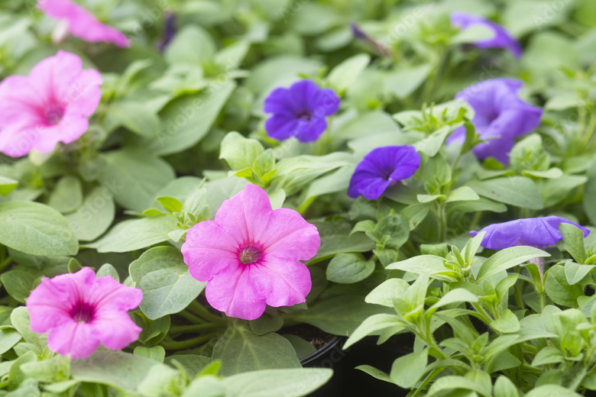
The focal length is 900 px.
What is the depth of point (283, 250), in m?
0.430
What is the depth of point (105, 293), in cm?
41.0
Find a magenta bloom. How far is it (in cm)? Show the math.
Pixel: (251, 256)
Endpoints: (184, 260), (317, 248)
Apparent span = √((317 − 184)² + (260 − 248)²) = 134 px
True span ≈ 6.4 cm
Depth = focal length × true span / apparent span = 900 × 6.4 / 134 = 43.0 cm
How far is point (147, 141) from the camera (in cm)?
57.9
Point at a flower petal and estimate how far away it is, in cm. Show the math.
Pixel: (235, 294)
Endpoints: (211, 279), (265, 310)
Apparent span = √((265 − 211)² + (310 − 279)²) = 62 px
True span ≈ 2.9 cm
Depth = focal length × true span / apparent span = 900 × 2.9 / 62 = 42.1 cm
